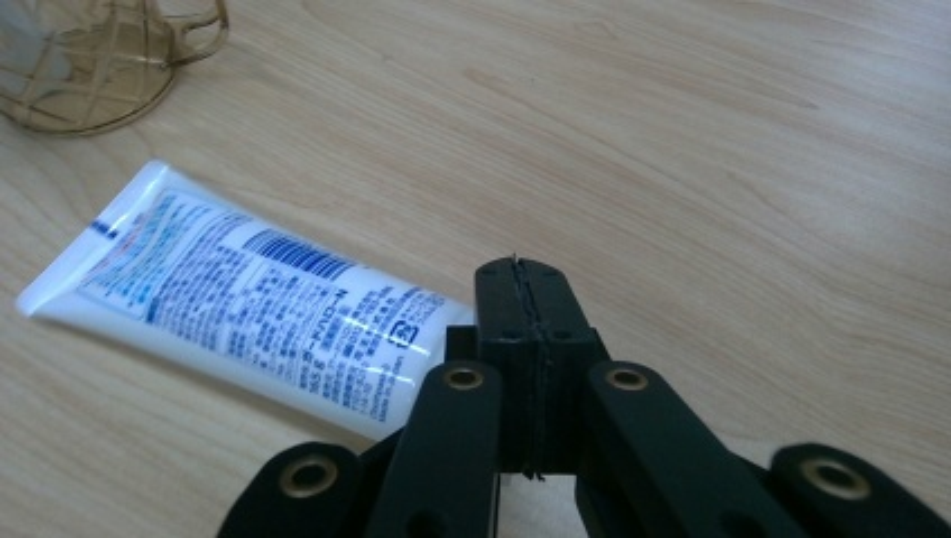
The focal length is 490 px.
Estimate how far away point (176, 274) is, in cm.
14.2
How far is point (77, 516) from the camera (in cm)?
12.6
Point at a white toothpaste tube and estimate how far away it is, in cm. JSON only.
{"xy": [182, 279], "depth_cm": 14.1}
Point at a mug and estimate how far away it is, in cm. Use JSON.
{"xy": [93, 52], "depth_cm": 17.0}
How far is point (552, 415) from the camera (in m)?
0.077
